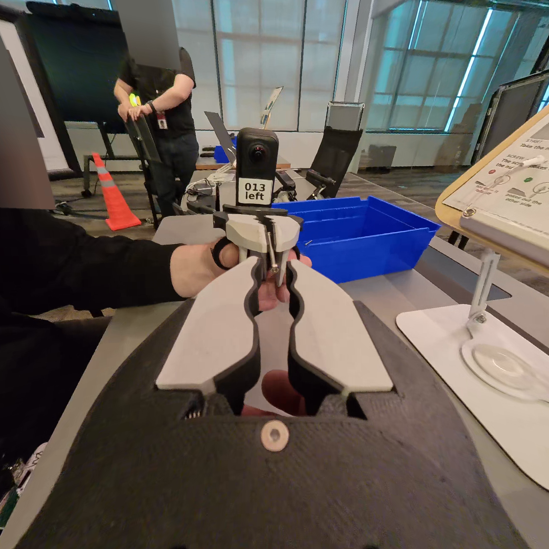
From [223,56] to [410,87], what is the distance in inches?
142.11

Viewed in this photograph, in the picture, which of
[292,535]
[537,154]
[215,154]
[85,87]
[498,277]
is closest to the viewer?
[292,535]

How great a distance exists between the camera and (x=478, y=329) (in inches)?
13.56

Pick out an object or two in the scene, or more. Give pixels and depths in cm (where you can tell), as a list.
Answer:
- standing person [166,119]: 172.0 cm
- loose screw [309,242]
- orange cone [114,193]: 233.0 cm
- tilted instruction board [505,193]: 26.6 cm

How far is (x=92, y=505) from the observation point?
1.61 inches

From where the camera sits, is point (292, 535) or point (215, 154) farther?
point (215, 154)

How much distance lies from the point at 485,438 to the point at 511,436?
0.026 m

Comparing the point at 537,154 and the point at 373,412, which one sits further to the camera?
the point at 537,154

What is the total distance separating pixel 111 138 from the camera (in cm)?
357.4

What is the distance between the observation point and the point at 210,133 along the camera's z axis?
173.57 inches

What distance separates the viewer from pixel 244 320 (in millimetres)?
85

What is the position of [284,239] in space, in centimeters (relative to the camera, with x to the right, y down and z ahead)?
(0.7, -2.4, 15.9)

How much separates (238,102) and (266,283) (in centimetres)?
530.0

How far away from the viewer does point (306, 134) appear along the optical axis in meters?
4.834

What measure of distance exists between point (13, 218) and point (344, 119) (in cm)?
197.3

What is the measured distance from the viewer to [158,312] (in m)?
0.367

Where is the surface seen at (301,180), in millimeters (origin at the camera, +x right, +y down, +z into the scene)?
(179, -630, 1541)

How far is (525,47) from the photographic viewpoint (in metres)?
4.190
